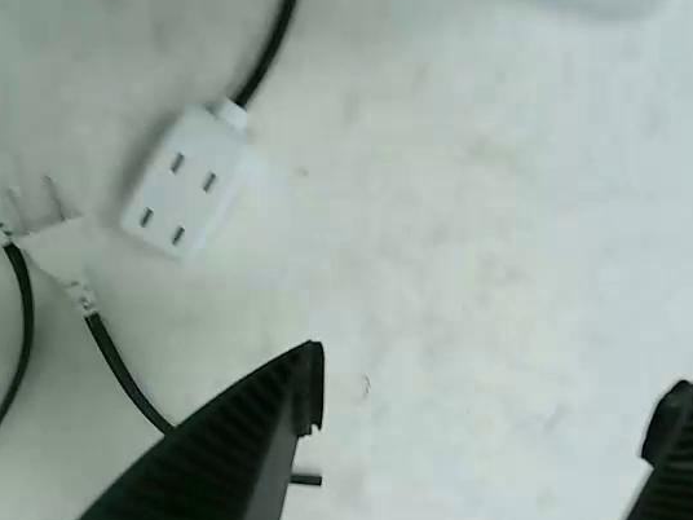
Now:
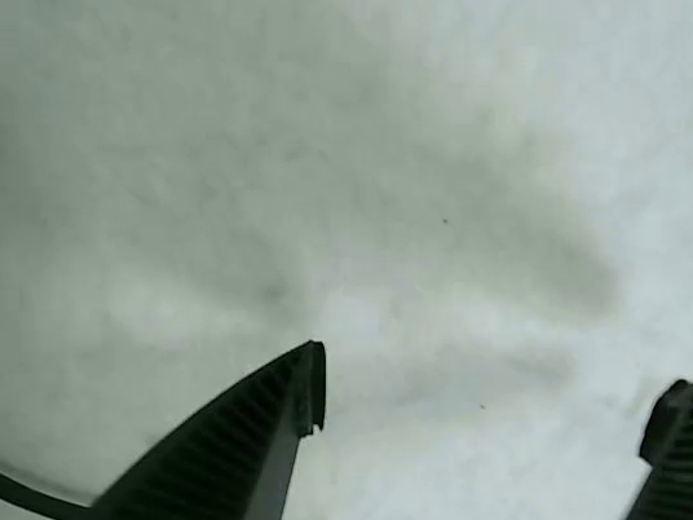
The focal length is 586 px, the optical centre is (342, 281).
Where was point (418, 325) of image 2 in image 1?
[430, 339]
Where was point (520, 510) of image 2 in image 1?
[476, 466]
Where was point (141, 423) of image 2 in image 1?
hidden
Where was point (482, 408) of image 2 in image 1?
[461, 394]
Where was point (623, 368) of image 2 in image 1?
[542, 376]
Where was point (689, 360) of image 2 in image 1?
[578, 375]
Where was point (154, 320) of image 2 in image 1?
[276, 320]
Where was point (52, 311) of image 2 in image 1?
[216, 308]
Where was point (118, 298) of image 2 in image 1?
[258, 305]
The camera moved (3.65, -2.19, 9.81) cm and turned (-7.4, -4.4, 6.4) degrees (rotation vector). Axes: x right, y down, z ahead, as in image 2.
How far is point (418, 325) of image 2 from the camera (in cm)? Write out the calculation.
In image 1: (430, 339)
Lens distortion: small
Corrected for the turn = (430, 339) rotated by (7.4, 4.4, -6.4) degrees = (478, 251)
Shift in y = 251 - 325 = -74 px
Pixels from centre = 251 - 281 = -30 px
Depth = (focal length * move down - pixels from centre * move ahead) / shift = (586 * (-2.19) - (-30) * 9.81) / (-74) = (-1283.34 - (-294.3)) / (-74) = -989.04 / (-74) = 13.4 cm
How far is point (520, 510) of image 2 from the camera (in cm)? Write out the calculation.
In image 1: (476, 466)
Lens distortion: small
Corrected for the turn = (476, 466) rotated by (7.4, 4.4, -6.4) degrees = (535, 371)
Shift in y = 371 - 510 = -139 px
Pixels from centre = 371 - 281 = 90 px
Depth = (focal length * move down - pixels from centre * move ahead) / shift = (586 * (-2.19) - 90 * 9.81) / (-139) = (-1283.34 - 882.9) / (-139) = -2166.24 / (-139) = 15.6 cm
